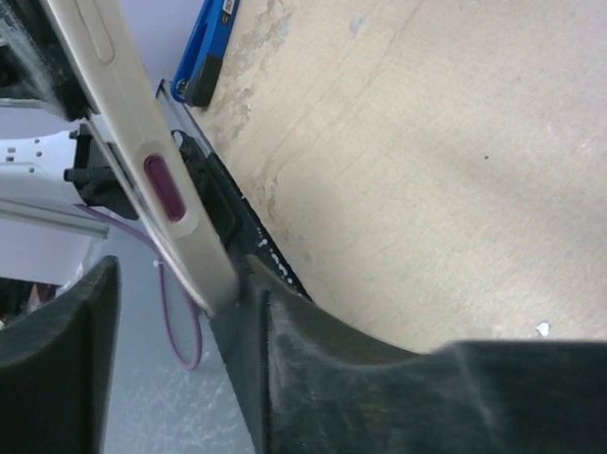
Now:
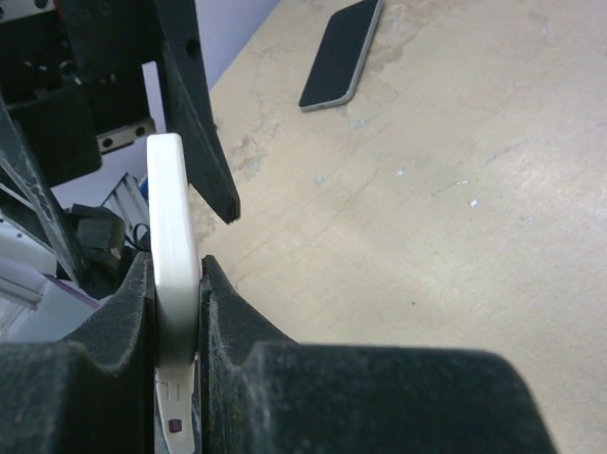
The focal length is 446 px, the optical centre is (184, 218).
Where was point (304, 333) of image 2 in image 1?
[350, 220]
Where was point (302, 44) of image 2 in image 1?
out of view
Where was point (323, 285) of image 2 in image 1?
[369, 157]
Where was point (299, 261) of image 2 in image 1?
[340, 134]
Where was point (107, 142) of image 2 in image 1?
moved
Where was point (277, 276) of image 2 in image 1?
[317, 158]
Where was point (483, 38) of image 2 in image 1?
out of view
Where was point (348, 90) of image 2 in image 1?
out of view
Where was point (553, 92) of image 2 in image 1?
out of view
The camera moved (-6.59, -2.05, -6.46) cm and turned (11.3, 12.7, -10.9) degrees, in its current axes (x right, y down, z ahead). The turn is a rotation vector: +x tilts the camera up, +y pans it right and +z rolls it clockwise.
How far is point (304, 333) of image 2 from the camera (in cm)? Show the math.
In image 1: (350, 220)
Lens distortion: small
With the camera's turn undone = (350, 220) rotated by (-11.3, -12.7, 10.9) degrees = (236, 328)
Parallax in x = 236 - 304 = -68 px
Pixels from centre = 236 - 184 = 52 px
Depth = (focal length * move right - pixels from centre * move ahead) / parallax = (446 * (-6.59) - 52 * (-6.46)) / (-68) = (-2939.14 - (-335.92)) / (-68) = -2603.22 / (-68) = 38.3 cm
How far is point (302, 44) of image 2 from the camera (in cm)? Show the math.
In image 1: out of view, so can't triangulate
Depth by eye ~ 59.3 cm
